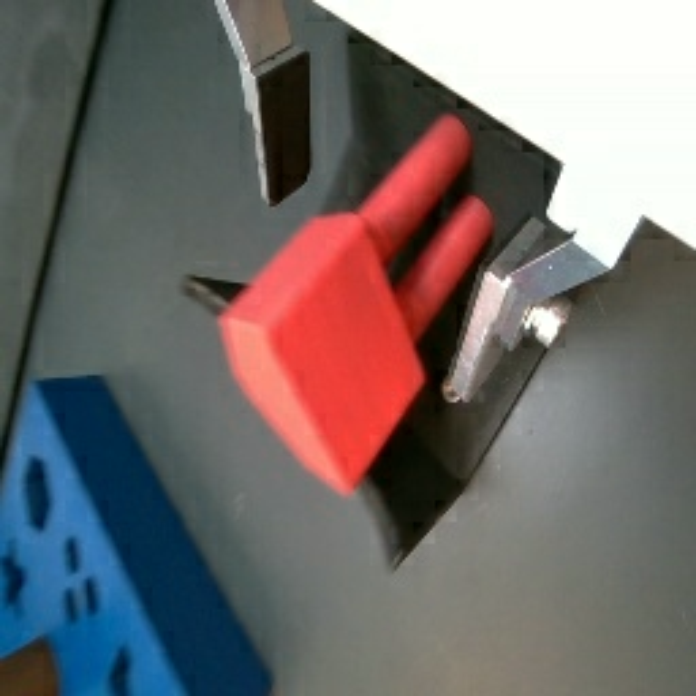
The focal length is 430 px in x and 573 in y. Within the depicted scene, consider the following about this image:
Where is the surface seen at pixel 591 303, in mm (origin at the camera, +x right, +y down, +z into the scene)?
(99, -14, 166)

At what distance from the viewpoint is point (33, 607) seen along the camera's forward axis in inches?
12.08

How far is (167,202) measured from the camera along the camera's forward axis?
0.300 meters

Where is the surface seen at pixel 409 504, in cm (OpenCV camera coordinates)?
(2.4, 4.1, 15.0)

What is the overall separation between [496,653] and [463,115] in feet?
0.558

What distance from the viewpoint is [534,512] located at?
0.585 ft

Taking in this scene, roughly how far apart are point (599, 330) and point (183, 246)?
0.249 meters

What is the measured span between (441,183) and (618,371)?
0.287ft

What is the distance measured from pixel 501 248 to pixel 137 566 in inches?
9.77

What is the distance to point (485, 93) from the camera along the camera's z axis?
7.4 cm

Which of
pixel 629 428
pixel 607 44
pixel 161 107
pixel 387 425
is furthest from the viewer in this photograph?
pixel 161 107

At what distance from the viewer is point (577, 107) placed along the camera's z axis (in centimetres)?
6.4

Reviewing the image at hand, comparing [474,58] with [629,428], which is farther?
[629,428]

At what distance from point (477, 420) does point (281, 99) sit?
12.5 cm

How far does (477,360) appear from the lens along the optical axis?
0.405 ft

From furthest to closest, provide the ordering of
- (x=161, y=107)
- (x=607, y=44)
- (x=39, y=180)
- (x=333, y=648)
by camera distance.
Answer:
(x=39, y=180)
(x=161, y=107)
(x=333, y=648)
(x=607, y=44)

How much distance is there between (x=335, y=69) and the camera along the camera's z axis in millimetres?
227

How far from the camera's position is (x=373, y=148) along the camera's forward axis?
20.6cm

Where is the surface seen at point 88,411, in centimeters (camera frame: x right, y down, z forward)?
(-18.6, 3.4, 31.3)

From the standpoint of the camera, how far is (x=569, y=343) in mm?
171

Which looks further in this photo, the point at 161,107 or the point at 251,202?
the point at 161,107

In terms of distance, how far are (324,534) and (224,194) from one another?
0.168 m

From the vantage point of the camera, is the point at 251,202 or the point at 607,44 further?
the point at 251,202
